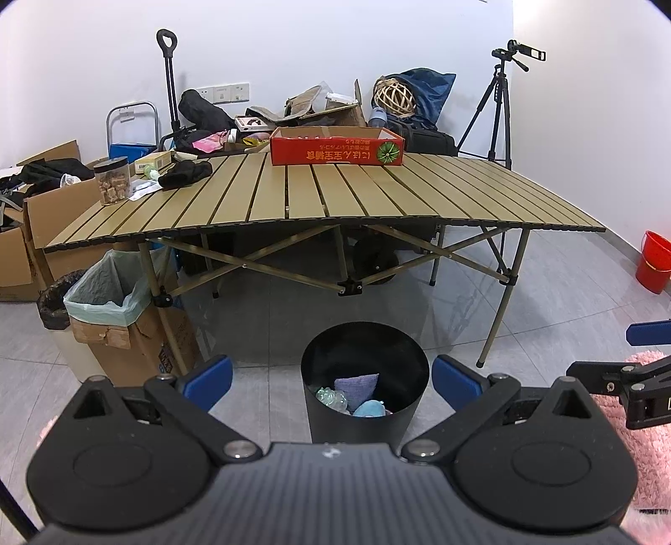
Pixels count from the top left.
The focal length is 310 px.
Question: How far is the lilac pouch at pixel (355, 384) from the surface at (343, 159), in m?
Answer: around 0.529 meters

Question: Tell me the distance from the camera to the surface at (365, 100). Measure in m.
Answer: around 1.327 meters

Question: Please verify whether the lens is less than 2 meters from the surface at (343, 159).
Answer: yes

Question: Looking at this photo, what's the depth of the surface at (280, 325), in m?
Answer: around 0.986 meters

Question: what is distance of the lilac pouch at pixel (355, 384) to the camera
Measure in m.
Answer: around 0.643 meters

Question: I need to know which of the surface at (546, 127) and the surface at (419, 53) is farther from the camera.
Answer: the surface at (546, 127)

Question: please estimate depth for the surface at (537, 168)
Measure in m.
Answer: around 2.315 meters

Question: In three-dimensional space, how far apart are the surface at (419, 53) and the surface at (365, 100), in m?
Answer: around 0.395 meters

